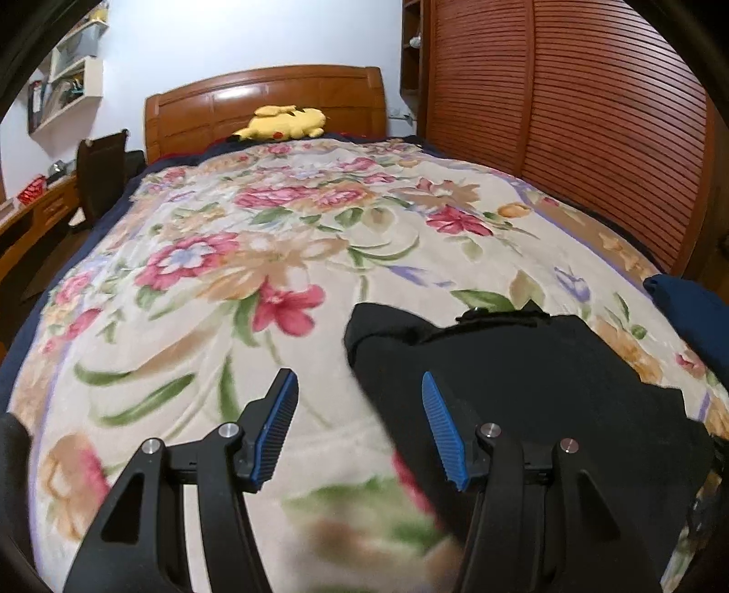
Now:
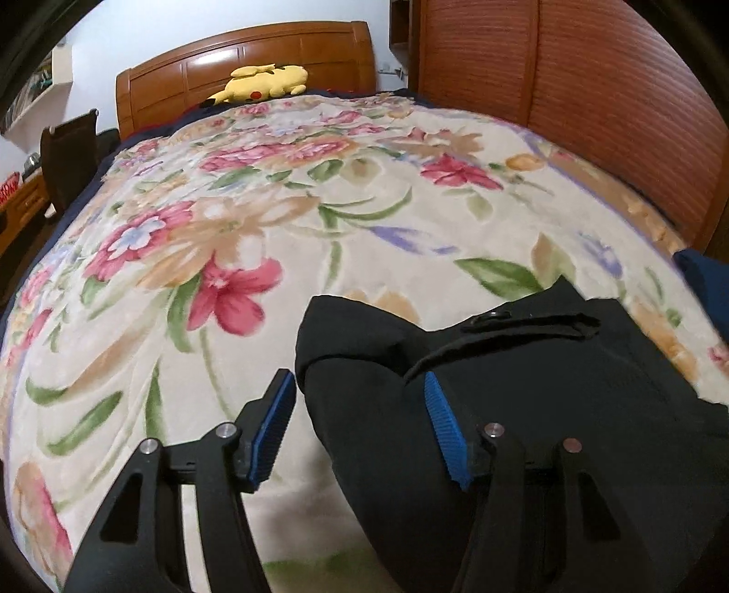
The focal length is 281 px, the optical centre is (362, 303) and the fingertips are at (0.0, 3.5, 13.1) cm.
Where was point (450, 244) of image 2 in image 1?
[448, 279]
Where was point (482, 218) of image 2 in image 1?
[474, 259]
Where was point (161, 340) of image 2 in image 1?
[230, 338]
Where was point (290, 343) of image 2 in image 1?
[335, 342]
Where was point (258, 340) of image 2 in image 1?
[311, 339]
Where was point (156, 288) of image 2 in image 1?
[218, 300]
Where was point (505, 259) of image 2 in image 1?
[488, 290]
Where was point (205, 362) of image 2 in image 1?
[270, 354]
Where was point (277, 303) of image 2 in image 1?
[323, 316]
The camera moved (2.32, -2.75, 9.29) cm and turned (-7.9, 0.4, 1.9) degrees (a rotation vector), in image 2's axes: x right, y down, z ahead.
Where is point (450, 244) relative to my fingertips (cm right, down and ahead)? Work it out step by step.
Same point in image 1: (448, 279)
Lens distortion: small
Without the rotation = (448, 279) rotated by (7.9, -0.4, -1.9) degrees = (446, 236)
Disparity in y = 236 - 244 = -8 px, too small to triangulate
Estimated depth ~ 27.3 cm
Right of the camera ~ 9.0 cm
Down from the camera ~ -6.0 cm
From the fingertips = (right, down, depth) - fingertips = (9.0, -6.0, 27.3) - (0.0, 3.5, 13.1) = (9.0, -9.5, 14.2) cm
Would the fingertips close on that exact spot? no
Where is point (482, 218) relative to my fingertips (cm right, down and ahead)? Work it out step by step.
Same point in image 1: (474, 259)
Lens distortion: too large to triangulate
Estimated depth ~ 30.6 cm
Right of the camera ~ 14.5 cm
Down from the camera ~ -10.2 cm
From the fingertips = (right, down, depth) - fingertips = (14.5, -10.2, 30.6) - (0.0, 3.5, 13.1) = (14.5, -13.7, 17.5) cm
Would the fingertips close on that exact spot? no
